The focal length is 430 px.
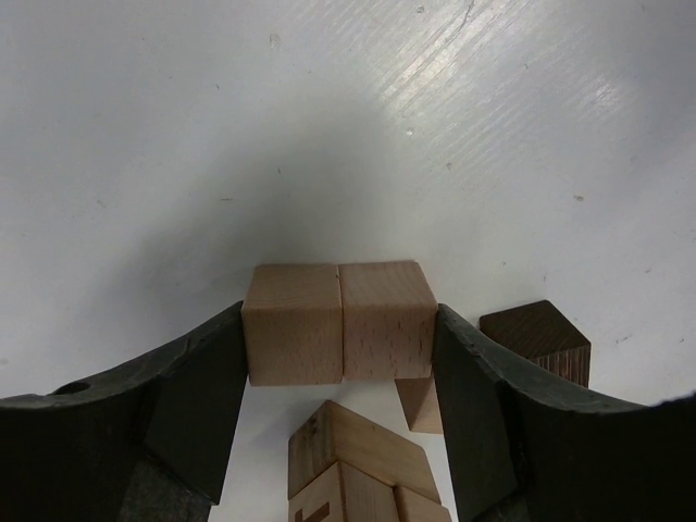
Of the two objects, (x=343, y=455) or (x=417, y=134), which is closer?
(x=417, y=134)

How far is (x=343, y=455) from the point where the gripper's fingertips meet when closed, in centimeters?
5.8

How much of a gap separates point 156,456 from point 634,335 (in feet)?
0.647

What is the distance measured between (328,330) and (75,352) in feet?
0.331

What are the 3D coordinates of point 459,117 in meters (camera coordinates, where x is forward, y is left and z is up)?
(0.138, -0.033, 0.046)

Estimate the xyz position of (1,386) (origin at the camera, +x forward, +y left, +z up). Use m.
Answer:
(0.161, 0.135, -0.049)

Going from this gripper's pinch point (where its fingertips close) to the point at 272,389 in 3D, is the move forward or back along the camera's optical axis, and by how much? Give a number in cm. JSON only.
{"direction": "forward", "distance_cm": 2.9}

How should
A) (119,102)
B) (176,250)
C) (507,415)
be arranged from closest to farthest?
(507,415)
(119,102)
(176,250)

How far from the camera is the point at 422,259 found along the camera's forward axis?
0.523 ft

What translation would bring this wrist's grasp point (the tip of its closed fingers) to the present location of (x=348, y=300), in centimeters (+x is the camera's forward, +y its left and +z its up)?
(-1.6, -0.3, 0.5)

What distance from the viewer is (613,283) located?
0.577 ft

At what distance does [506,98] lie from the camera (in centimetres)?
13.7

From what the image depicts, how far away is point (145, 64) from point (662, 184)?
0.592 feet

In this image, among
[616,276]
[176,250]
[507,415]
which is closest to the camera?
[507,415]

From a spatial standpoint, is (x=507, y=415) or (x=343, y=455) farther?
(x=343, y=455)

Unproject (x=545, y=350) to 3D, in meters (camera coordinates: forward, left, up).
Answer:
(0.152, -0.067, -0.033)

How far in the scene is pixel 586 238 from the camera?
16.4 cm

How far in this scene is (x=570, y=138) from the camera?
0.146 meters

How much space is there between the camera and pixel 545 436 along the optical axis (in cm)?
5.7

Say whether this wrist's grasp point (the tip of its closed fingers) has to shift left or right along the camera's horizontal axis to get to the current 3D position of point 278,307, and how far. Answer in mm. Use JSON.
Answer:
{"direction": "left", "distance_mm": 18}

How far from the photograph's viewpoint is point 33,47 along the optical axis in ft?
0.378

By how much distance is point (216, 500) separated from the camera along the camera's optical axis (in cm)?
11.3

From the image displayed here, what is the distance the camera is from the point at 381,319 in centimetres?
13.3

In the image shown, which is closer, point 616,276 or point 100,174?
point 100,174

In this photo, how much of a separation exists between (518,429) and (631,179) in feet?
0.424

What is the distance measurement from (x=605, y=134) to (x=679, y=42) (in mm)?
33

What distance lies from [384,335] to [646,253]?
117 mm
